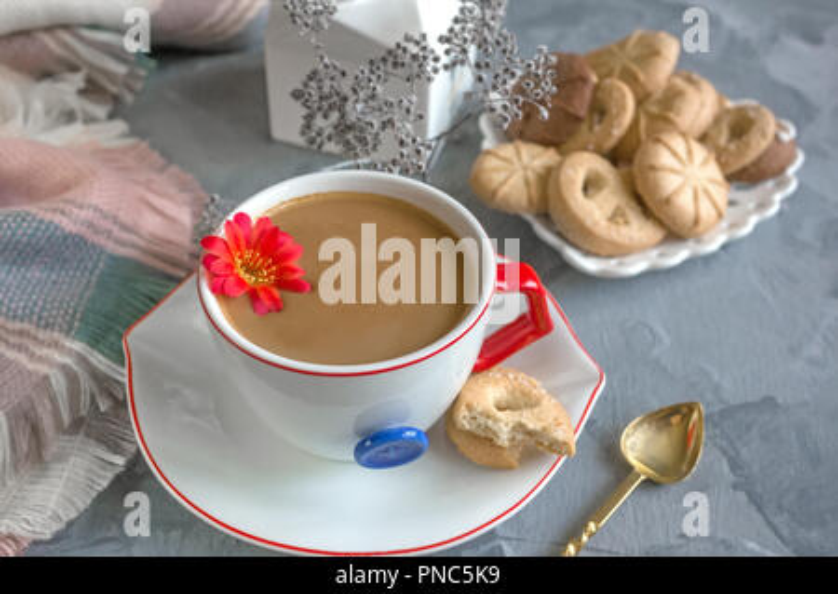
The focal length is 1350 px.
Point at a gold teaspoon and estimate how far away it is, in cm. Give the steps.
Location: (652, 459)
Opposite edges: (563, 555), (699, 405)
Apparent size = √((699 − 563)² + (555 − 405)²) = 202 px
Physical size ≈ 6.9 cm
Depth = focal length × physical size ÷ apparent size = 1350 × 6.9 ÷ 202 = 46.1 cm
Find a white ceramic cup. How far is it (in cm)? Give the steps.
Location: (380, 384)
Opposite edges: (250, 403), (529, 269)
Apparent size = √((529 − 250)² + (403 − 269)²) = 310 px
Physical size ≈ 9.4 cm
Depth = focal length × physical size ÷ apparent size = 1350 × 9.4 ÷ 310 = 40.9 cm
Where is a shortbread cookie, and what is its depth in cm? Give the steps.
Location: (513, 412)
Opposite edges: (460, 391), (574, 436)
Apparent size = √((574 − 460)² + (436 − 391)²) = 123 px
Physical size ≈ 3.9 cm
Depth = focal length × physical size ÷ apparent size = 1350 × 3.9 ÷ 123 = 42.8 cm
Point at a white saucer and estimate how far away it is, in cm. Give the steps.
Location: (302, 481)
Opposite edges: (135, 429), (548, 477)
Apparent size = √((548 − 135)² + (477 − 429)²) = 416 px
Physical size ≈ 13.2 cm
Depth = focal length × physical size ÷ apparent size = 1350 × 13.2 ÷ 416 = 42.8 cm
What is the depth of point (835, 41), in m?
0.643
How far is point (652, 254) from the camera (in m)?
0.519
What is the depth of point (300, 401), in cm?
40.5
